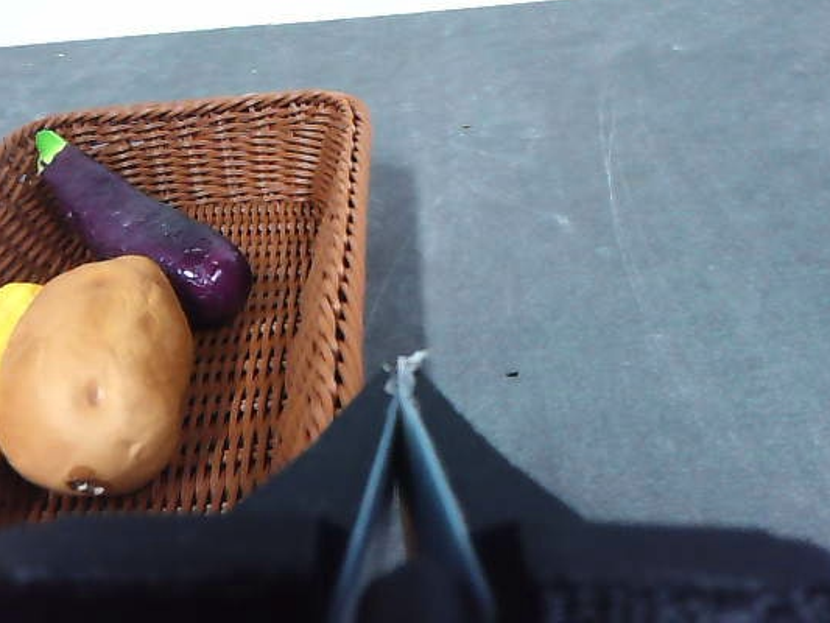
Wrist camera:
What is the longest measurement of the potato? Use inches.
about 3.2in
